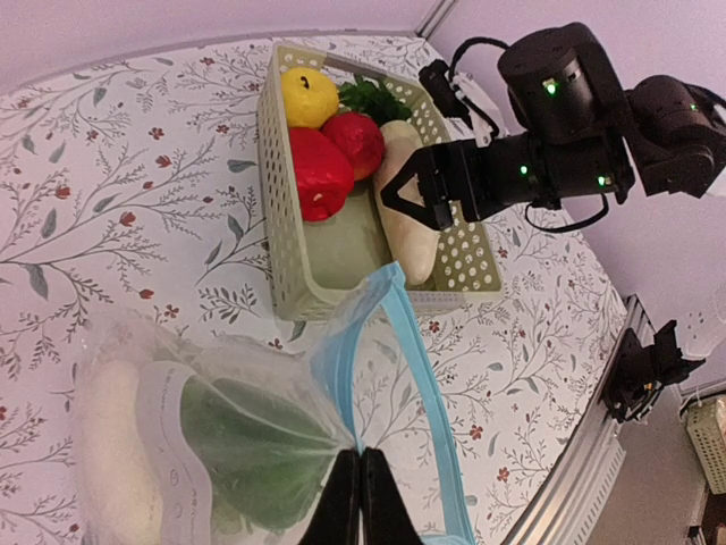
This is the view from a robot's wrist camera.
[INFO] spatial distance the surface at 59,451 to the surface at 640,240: 91.2cm
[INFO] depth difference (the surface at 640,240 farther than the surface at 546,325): 14.0cm
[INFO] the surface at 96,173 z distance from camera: 30.5cm
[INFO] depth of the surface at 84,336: 24.9cm
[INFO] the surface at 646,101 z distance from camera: 20.0cm
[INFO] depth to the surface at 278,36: 51.2cm
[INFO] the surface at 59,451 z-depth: 20.4cm
